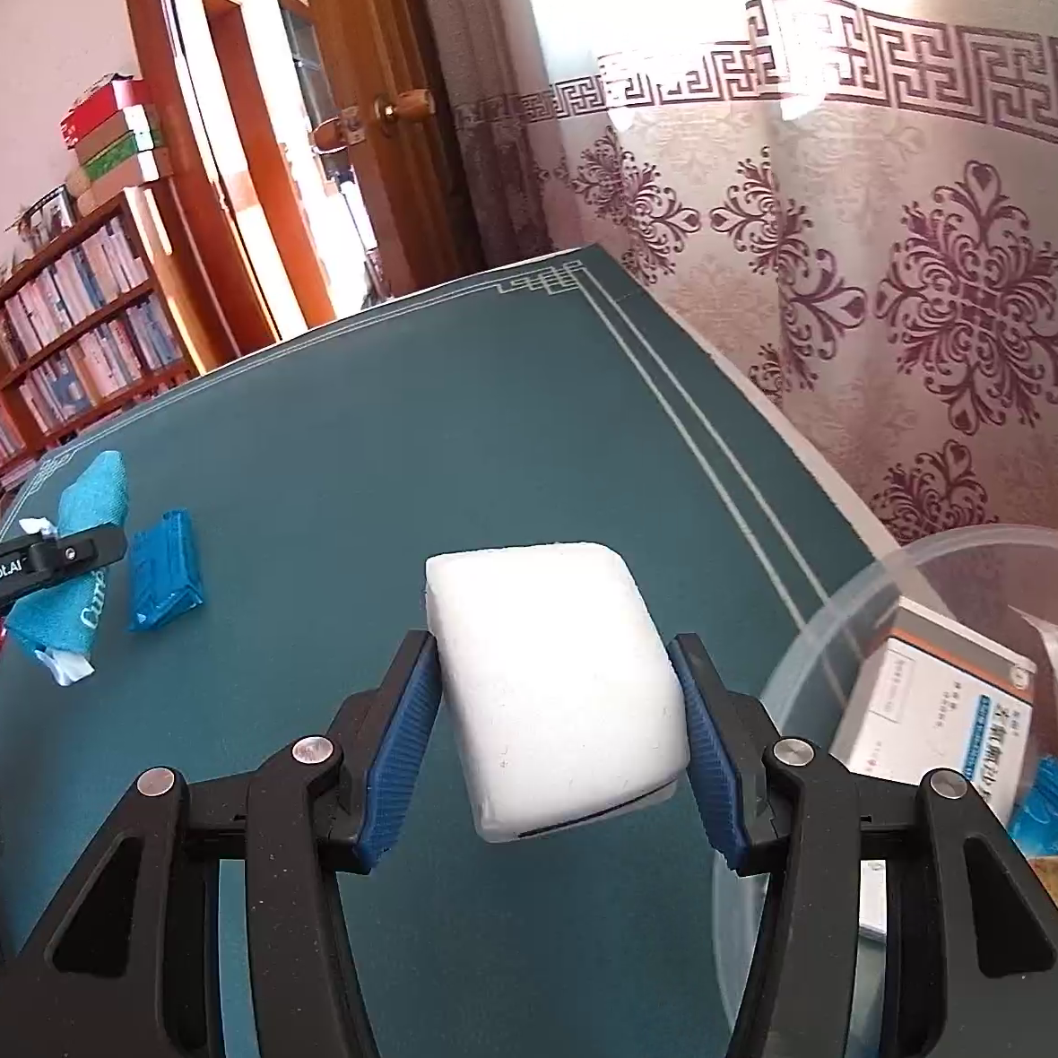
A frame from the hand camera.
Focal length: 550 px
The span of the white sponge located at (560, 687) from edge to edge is 43mm.
